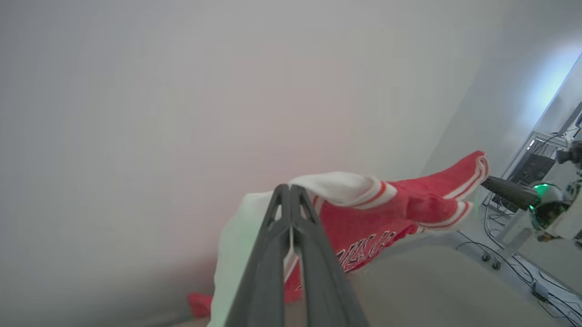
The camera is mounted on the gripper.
From the surface at 40,242 to the surface at 104,231 it is 7.2 cm.
Measured from the camera, the surface at 104,231 is 30.0 cm away.
The surface at 40,242 has a depth from the camera of 27.0 cm.
